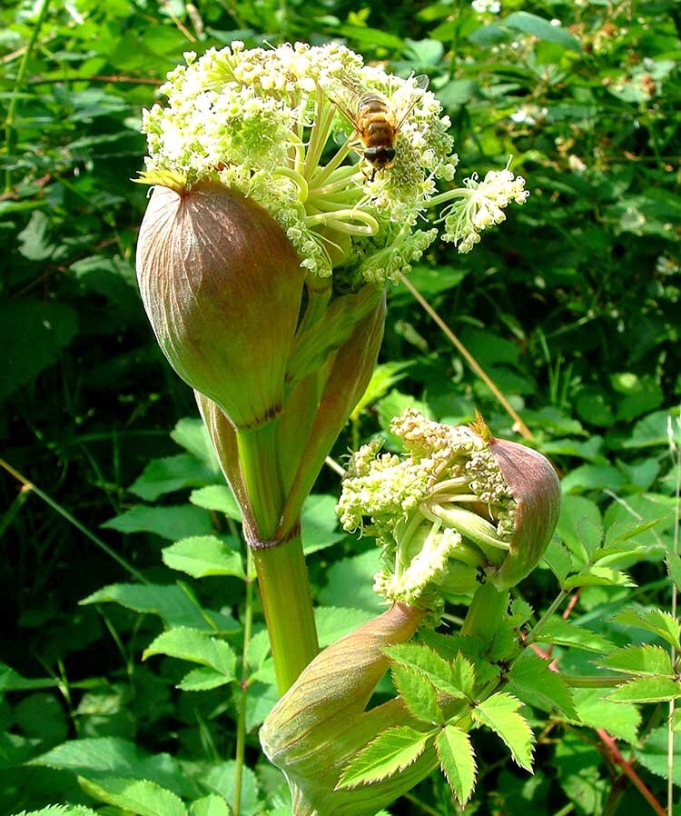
From the lens, the white flower umbel at (315, 164) is about 0.26 metres away.
Of the serrated leaf at (113, 762) and the angelica plant at (287, 269), the more remote from the camera is the serrated leaf.
The estimated distance from the surface at (274, 264) to the serrated leaf at (113, 762) is 0.16 metres.
In this image, the depth of the thick green stem at (287, 609) is roughly 0.28 metres.
